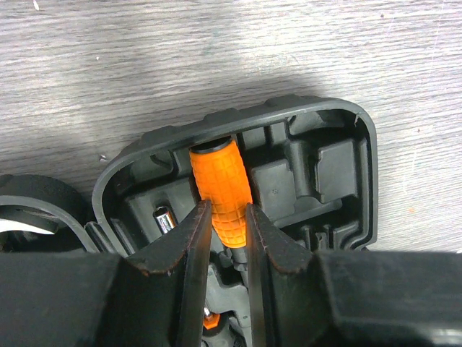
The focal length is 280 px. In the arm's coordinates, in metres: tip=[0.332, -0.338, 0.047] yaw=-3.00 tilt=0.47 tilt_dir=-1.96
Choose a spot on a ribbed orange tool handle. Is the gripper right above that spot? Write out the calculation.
Ribbed orange tool handle: at (221, 181)
Where the gripper would land: (227, 207)
Offset right in the picture ≈ -0.003 m
Offset up in the picture ≈ 0.018 m
Picture right, in the arm's axes = (cos(yaw), sin(yaw)) = (cos(-3.00), sin(-3.00)) = (-0.990, -0.141)
Picture up, in the arm's axes = (-sin(yaw), cos(yaw)) = (0.141, -0.990)
Move = offset right × picture right + offset up × picture up = -0.003 × (-0.990, -0.141) + 0.018 × (0.141, -0.990) = (0.006, -0.017) m
Goal = tip + move = (0.332, -0.338) + (0.006, -0.017) = (0.338, -0.355) m
Distance to move = √(0.006² + (-0.017)²) = 0.018 m
Lined up (within 0.02 m)? 0.018 < 0.02, so yes
